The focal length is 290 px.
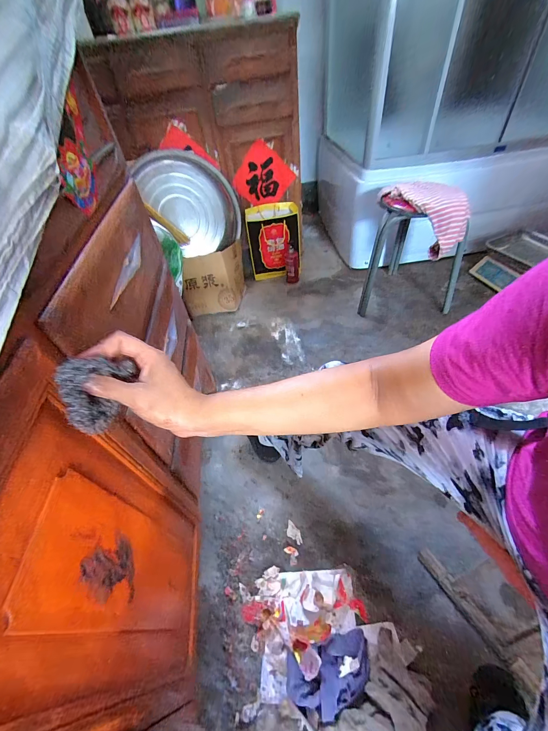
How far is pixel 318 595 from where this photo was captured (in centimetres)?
67.2

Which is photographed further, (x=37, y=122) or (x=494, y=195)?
(x=494, y=195)

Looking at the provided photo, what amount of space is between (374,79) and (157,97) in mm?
1047

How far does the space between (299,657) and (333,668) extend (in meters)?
0.066

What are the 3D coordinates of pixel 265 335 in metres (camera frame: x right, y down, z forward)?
(-0.035, -0.130, 1.260)

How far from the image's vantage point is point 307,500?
2.657 feet

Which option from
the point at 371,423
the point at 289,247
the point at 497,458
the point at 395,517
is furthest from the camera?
the point at 289,247

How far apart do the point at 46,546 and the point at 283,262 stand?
137.6 centimetres

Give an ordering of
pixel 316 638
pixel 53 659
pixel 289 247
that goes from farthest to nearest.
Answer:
1. pixel 289 247
2. pixel 316 638
3. pixel 53 659

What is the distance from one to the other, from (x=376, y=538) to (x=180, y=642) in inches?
19.48

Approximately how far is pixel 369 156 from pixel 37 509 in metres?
2.241

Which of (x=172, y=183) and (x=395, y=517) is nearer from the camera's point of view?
(x=395, y=517)

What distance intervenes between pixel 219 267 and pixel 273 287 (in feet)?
0.989

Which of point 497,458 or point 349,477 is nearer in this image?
point 497,458

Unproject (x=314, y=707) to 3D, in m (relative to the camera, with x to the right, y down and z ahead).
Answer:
(0.075, 0.635, 0.540)

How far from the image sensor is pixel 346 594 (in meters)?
0.667

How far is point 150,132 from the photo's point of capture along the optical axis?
3.608ft

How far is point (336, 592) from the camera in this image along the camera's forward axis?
2.202 feet

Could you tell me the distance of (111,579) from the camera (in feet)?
1.052

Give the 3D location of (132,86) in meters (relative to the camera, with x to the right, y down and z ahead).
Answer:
(-0.478, -0.940, 0.981)

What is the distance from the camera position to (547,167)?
3.828 feet

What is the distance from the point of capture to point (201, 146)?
118.4 centimetres

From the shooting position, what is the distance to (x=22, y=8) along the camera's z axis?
238mm
